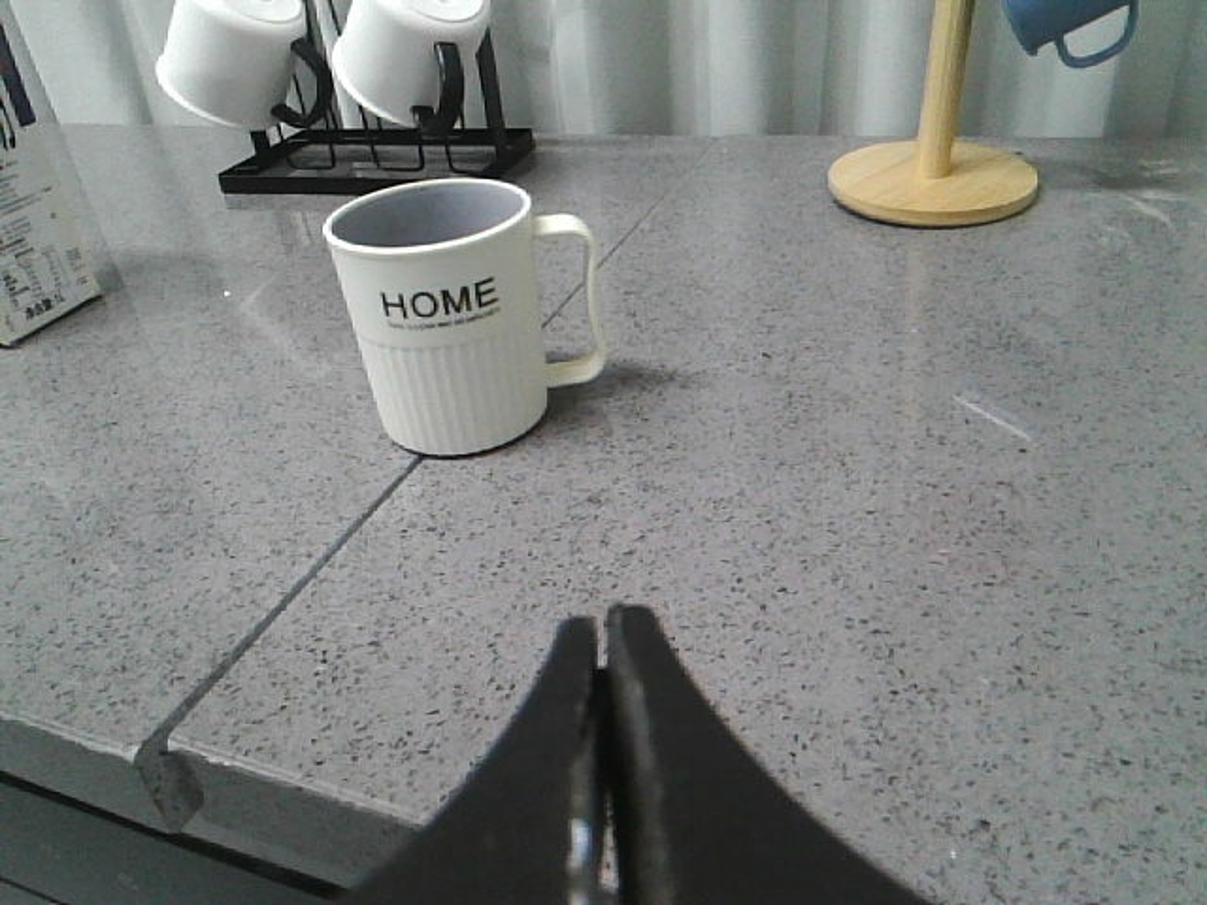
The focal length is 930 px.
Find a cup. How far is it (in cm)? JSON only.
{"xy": [434, 259], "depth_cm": 34.2}
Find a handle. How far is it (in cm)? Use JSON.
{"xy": [585, 368], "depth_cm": 41.9}
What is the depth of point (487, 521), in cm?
35.5
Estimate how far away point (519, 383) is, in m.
0.387
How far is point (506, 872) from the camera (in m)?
0.064
